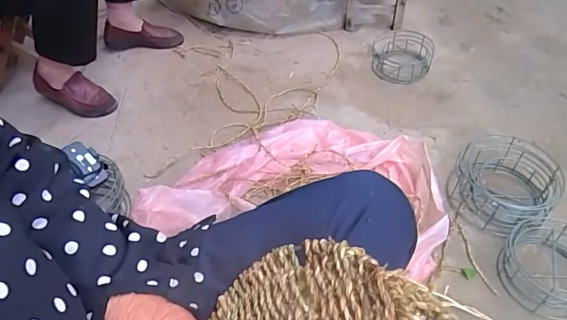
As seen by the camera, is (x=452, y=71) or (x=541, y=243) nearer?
(x=541, y=243)

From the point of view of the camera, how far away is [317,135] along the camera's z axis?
1.072 meters

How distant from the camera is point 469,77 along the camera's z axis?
1.270 metres

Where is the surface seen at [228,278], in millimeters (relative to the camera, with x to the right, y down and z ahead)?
(-50, 107, 382)

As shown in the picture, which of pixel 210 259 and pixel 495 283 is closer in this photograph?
pixel 210 259

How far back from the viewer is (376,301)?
0.915ft

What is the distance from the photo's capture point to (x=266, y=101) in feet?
4.099

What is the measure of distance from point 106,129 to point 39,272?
1.049 meters

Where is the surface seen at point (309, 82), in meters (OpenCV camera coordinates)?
(0.080, -0.237, 1.284)

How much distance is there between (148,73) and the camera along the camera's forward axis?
1363 mm

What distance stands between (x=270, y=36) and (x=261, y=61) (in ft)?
0.445

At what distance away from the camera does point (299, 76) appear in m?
1.311

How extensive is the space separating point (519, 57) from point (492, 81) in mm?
190

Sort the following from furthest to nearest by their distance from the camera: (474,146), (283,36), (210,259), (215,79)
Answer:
(283,36) > (215,79) > (474,146) > (210,259)

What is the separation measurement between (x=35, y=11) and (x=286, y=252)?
0.945m

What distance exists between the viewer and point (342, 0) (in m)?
1.543

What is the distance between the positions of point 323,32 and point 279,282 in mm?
1286

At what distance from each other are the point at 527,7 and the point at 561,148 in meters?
0.745

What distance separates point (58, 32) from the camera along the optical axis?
101.8cm

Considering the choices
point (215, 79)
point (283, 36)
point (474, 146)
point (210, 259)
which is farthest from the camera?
point (283, 36)

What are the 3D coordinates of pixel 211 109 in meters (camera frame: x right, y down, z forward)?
(-0.211, -0.149, 1.220)

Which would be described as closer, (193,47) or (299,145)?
(299,145)

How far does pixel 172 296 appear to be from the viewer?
302 mm
